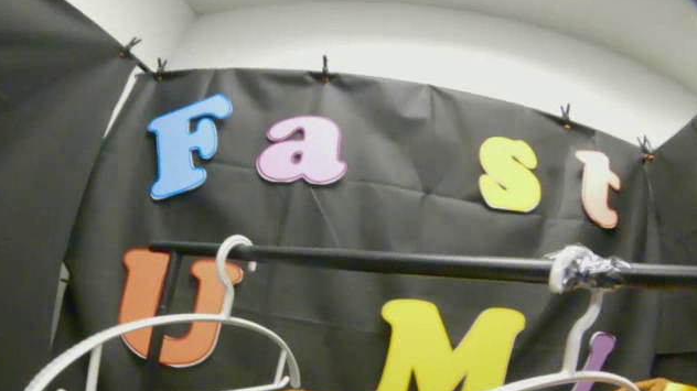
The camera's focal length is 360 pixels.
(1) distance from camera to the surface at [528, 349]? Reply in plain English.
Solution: That's 61 cm.
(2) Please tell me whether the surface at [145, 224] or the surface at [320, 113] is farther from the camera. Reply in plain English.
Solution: The surface at [320, 113] is the farther one.
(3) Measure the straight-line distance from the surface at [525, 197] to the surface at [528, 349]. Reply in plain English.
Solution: approx 38 cm
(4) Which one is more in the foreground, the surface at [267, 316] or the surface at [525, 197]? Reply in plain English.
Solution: I'd say the surface at [267, 316].
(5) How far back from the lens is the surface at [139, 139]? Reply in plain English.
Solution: Around 85 cm.
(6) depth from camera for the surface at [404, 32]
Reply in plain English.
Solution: 154 cm, roughly.
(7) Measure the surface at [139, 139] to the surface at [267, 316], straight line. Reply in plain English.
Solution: It comes to 66 cm.
